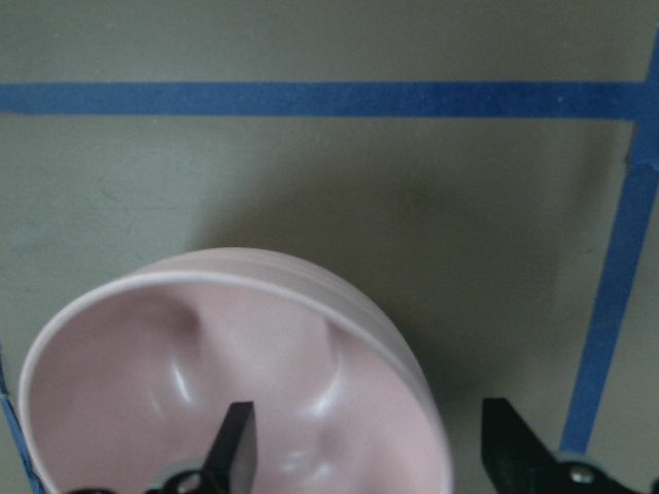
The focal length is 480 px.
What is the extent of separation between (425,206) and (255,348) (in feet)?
0.261

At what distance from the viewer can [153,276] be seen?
130 millimetres

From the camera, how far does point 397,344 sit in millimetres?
146

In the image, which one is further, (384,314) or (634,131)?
(384,314)

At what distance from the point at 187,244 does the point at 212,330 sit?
0.033 m

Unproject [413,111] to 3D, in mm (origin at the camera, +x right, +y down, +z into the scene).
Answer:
(24, -40, 140)

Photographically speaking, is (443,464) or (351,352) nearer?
(443,464)

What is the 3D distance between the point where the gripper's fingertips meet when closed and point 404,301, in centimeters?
4.2

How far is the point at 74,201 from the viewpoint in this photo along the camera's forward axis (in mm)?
167

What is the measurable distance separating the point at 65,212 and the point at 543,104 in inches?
6.32

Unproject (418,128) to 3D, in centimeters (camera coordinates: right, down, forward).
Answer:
(2.6, -3.6, 14.2)

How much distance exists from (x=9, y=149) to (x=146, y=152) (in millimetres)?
50

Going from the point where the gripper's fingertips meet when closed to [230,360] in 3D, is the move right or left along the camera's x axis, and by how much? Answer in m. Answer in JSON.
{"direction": "left", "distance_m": 0.050}

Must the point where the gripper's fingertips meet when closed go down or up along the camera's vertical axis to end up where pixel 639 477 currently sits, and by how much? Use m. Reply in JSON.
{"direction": "down", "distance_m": 0.030}

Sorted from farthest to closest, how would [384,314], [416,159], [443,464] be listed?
[384,314] > [416,159] > [443,464]

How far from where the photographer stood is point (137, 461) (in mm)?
165

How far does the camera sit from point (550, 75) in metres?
0.131

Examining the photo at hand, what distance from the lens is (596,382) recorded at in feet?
0.550

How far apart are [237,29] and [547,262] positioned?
0.389ft

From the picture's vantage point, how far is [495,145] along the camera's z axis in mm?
140

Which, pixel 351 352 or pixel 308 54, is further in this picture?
pixel 351 352

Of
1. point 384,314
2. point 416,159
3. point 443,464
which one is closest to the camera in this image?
point 443,464

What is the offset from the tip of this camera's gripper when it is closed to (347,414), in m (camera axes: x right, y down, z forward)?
(-0.006, 0.001, 0.010)

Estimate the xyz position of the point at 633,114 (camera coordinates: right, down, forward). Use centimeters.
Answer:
(8.4, -3.7, 13.2)

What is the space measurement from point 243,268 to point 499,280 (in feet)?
0.273

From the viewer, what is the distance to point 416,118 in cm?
14.0

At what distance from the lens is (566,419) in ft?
0.575
